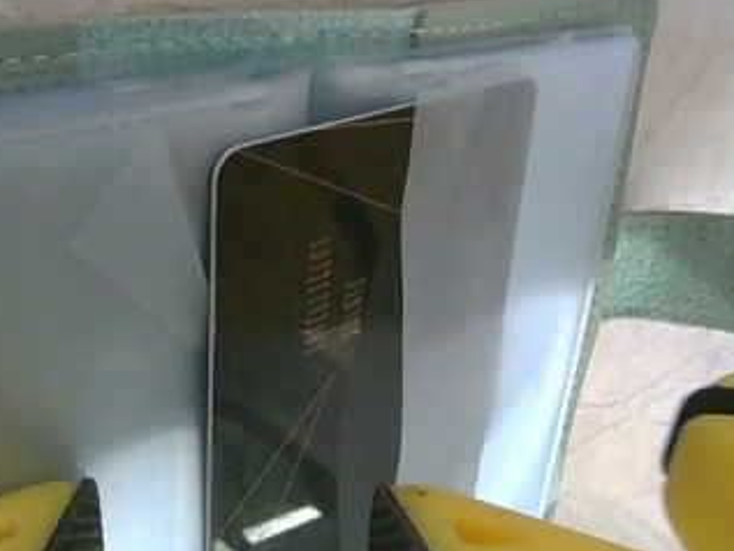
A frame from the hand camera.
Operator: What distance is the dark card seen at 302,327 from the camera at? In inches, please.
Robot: 5 in.
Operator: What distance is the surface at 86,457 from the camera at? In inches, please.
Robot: 4 in.
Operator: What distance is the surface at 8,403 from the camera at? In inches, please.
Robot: 4 in.
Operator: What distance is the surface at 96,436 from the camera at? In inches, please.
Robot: 4 in.
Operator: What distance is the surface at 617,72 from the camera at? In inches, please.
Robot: 6 in.
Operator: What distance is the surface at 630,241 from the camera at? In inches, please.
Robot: 7 in.
